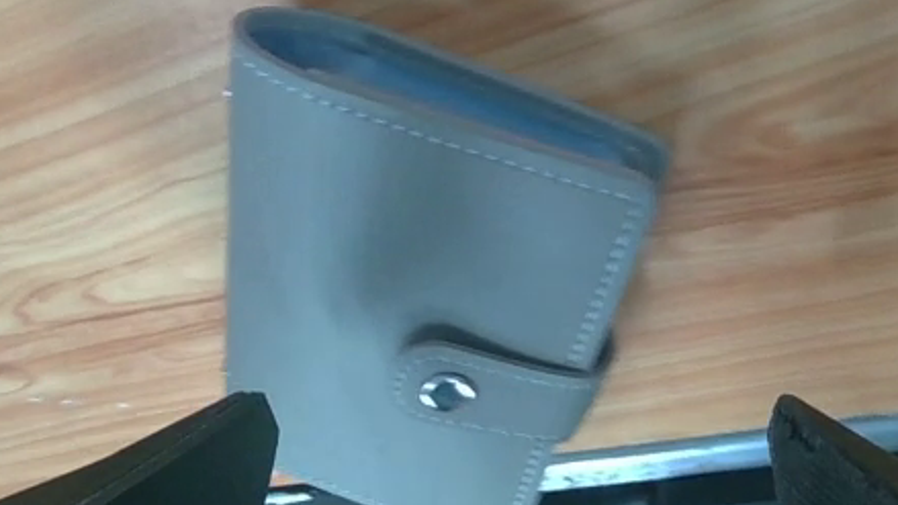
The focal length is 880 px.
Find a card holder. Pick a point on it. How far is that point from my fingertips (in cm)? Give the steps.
Where the fingertips would meet: pixel (511, 414), depth ≈ 14.9 cm
Card holder: pixel (442, 199), depth ≈ 14.2 cm
Ahead = object depth - fingertip depth = 14.2 - 14.9 = -0.7 cm
Right of the fingertips ≈ -1.1 cm
Down from the fingertips ≈ -3.5 cm
Total distance = √(ahead² + right² + down²) = √((-0.7)² + (-1.1)² + (-3.5)²) = 3.7 cm
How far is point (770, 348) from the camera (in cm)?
18.8
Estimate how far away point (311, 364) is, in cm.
17.4
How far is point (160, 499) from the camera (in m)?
0.107
